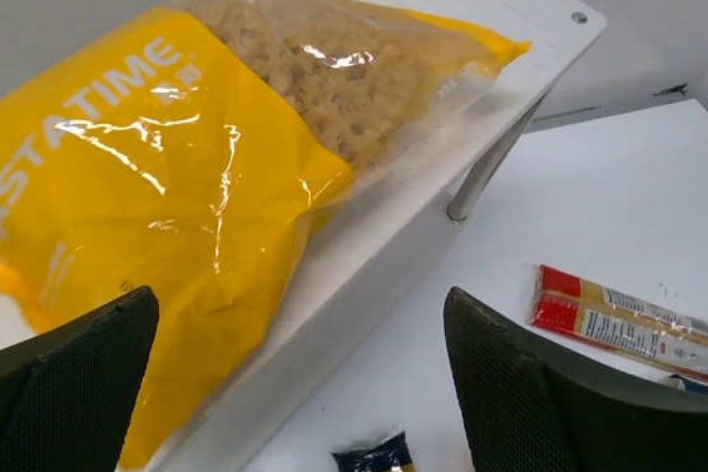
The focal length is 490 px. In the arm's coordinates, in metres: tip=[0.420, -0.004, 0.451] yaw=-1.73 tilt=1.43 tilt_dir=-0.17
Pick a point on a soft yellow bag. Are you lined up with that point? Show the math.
Soft yellow bag: at (171, 159)
Going straight down, the gripper lands at: (282, 468)
Offset right in the image ≈ -0.052 m
Offset up in the image ≈ 0.068 m
Image right, in the arm's axes = (cos(yaw), sin(yaw)) = (cos(-1.73), sin(-1.73)) = (-0.159, -0.987)
Image up, in the arm's axes = (-sin(yaw), cos(yaw)) = (0.987, -0.159)
Move = offset right × image right + offset up × image up = -0.052 × (-0.159, -0.987) + 0.068 × (0.987, -0.159) = (0.075, 0.041) m
Goal = tip + move = (0.420, -0.004) + (0.075, 0.041) = (0.495, 0.037) m
Length of the move = √(0.075² + 0.041²) = 0.085 m
Lined up (within 0.02 m)? 0.085 ≥ 0.02, so no
